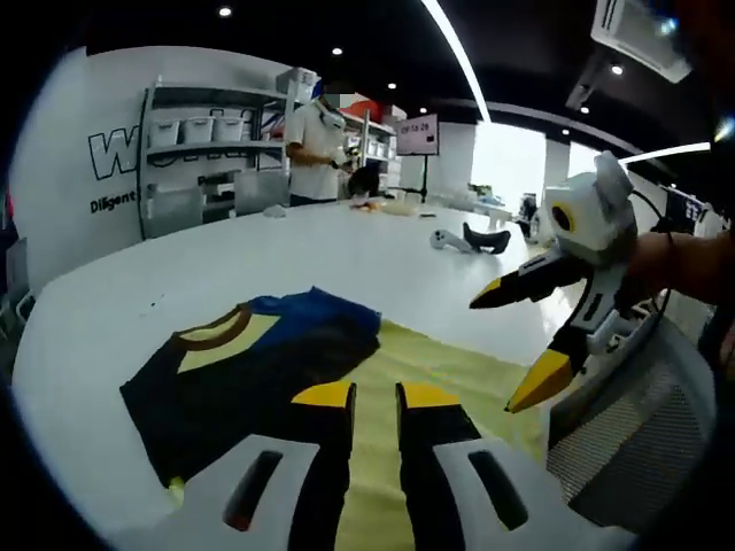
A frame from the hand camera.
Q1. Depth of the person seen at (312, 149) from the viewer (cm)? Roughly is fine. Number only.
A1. 133

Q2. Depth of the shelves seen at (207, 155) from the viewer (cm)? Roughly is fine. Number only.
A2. 199

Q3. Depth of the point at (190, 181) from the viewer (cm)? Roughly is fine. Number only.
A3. 191

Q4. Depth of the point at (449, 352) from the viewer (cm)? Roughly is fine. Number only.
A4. 29

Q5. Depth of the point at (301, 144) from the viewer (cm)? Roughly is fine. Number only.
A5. 127

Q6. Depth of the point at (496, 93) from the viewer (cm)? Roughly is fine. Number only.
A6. 345

